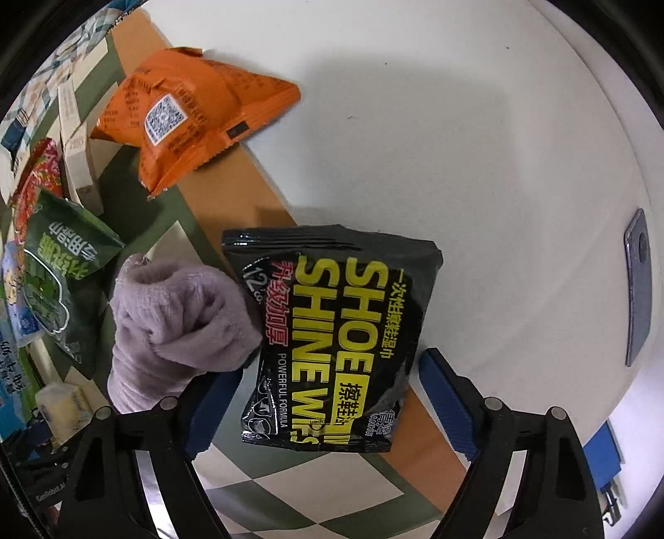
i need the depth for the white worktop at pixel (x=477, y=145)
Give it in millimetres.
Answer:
roughly 86 millimeters
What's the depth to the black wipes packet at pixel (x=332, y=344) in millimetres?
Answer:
roughly 84 millimeters
